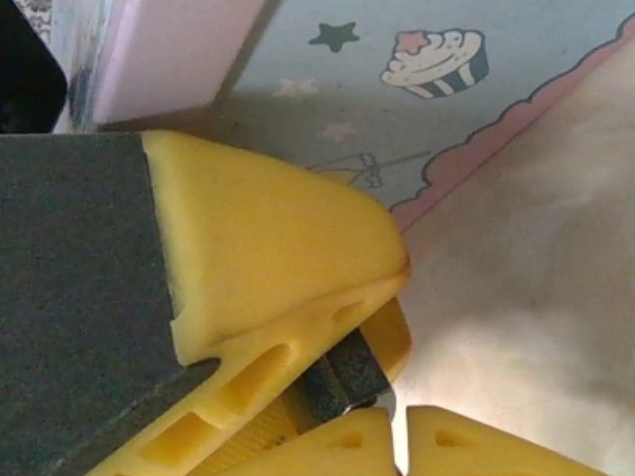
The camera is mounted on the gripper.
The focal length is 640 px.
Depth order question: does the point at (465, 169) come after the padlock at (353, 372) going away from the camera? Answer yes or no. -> Yes
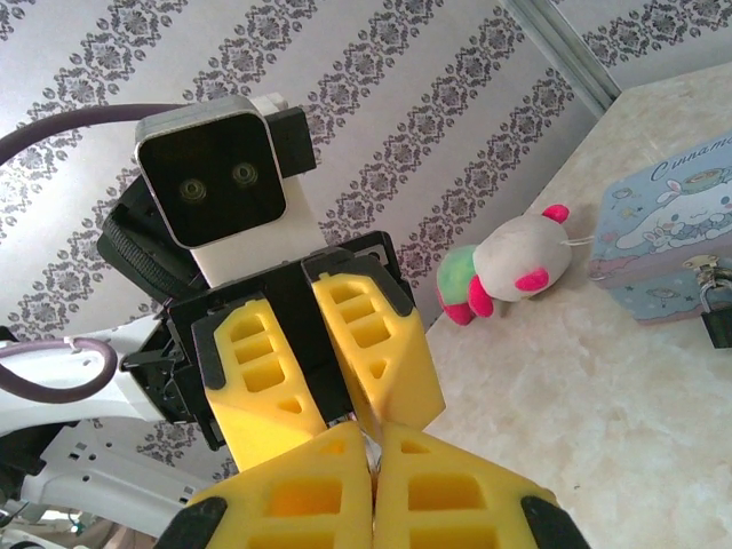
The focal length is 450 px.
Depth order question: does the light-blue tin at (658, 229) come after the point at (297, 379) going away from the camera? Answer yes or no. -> Yes
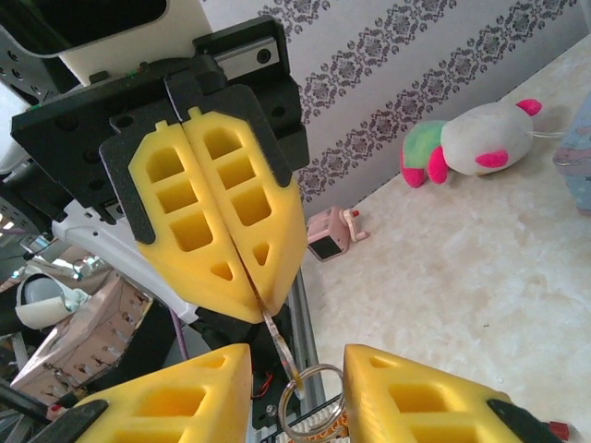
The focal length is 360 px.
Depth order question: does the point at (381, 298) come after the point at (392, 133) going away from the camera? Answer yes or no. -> No
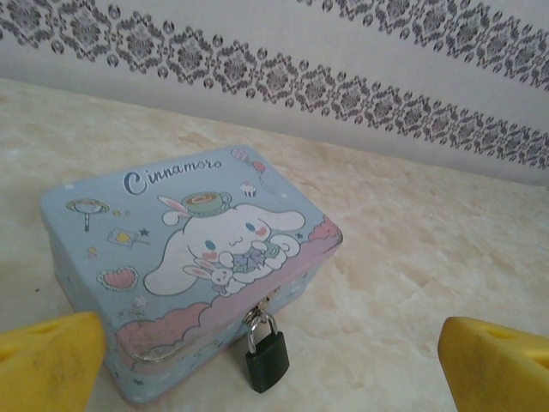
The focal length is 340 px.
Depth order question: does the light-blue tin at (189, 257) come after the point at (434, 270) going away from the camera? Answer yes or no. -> No
